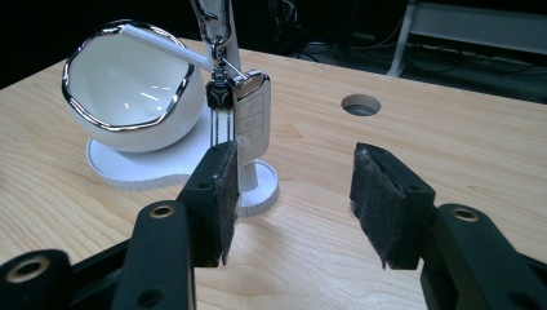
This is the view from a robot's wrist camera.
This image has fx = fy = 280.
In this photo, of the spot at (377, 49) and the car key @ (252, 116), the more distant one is the spot at (377, 49).
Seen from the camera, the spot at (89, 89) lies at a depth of 289 millimetres.
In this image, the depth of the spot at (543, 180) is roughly 262 millimetres.
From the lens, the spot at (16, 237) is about 261 millimetres away.
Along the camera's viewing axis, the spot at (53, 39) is 942 millimetres out.
